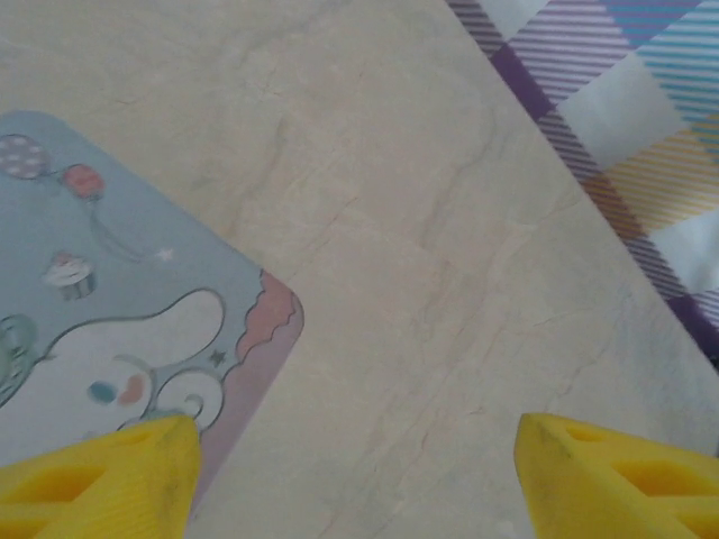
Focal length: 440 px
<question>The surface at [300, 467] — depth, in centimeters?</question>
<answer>23.2 cm.</answer>
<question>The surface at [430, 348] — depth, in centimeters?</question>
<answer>29.3 cm.</answer>
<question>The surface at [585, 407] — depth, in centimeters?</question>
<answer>34.5 cm.</answer>
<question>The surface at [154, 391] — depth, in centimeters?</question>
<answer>14.5 cm.</answer>
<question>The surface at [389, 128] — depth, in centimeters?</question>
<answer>33.4 cm.</answer>
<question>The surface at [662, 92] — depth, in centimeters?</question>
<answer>41.2 cm.</answer>
